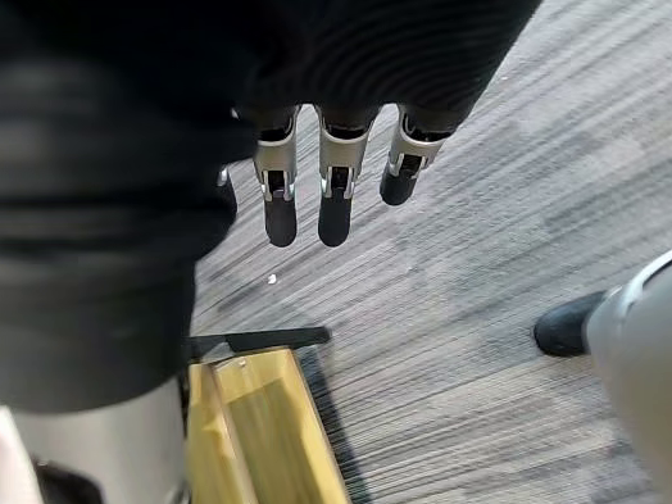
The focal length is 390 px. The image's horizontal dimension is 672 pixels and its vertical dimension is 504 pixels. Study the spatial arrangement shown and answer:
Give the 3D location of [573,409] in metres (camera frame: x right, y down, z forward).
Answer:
(0.296, 0.197, 0.497)

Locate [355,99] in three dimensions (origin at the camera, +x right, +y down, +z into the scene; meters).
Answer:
(0.003, -0.027, 0.070)

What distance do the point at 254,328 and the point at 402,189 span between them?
0.61m

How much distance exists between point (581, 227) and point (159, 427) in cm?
56.5

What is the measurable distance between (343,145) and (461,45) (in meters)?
0.06

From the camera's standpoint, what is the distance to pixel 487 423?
53.6 centimetres

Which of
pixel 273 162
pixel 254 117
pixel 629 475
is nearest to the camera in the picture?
pixel 254 117

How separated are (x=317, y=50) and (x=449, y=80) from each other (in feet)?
0.09

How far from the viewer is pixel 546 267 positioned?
0.52 m

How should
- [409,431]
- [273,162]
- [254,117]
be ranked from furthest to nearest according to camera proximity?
[409,431], [273,162], [254,117]

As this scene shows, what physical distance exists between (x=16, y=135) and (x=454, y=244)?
573 mm

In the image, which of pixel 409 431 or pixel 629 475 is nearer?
pixel 629 475

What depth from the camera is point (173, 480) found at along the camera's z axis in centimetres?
6.9

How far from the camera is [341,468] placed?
61.9 cm

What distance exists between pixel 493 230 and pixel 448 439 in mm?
302

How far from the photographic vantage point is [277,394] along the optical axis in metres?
0.56

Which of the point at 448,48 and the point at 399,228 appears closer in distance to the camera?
the point at 448,48

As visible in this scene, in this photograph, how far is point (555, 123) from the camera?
1.744 feet

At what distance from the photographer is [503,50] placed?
0.07 m

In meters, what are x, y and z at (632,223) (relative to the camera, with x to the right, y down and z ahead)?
(0.358, -0.034, 0.489)

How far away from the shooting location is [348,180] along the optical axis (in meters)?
0.14

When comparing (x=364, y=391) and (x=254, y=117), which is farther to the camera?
(x=364, y=391)

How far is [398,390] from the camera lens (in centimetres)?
59.1
